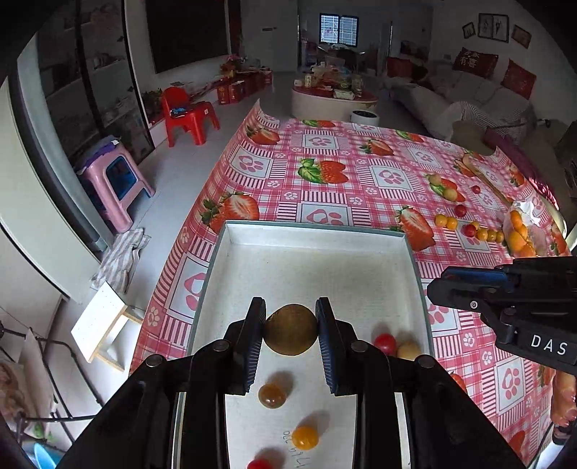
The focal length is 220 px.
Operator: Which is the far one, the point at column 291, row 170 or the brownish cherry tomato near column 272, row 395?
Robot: The point at column 291, row 170
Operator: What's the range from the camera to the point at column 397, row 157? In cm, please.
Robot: 40.9 centimetres
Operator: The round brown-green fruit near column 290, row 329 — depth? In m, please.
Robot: 0.098 metres
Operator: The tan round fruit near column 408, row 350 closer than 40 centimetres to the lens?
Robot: Yes
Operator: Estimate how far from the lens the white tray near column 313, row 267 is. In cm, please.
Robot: 24.1 centimetres
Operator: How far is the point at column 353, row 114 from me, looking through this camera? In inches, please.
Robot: 51.7 inches
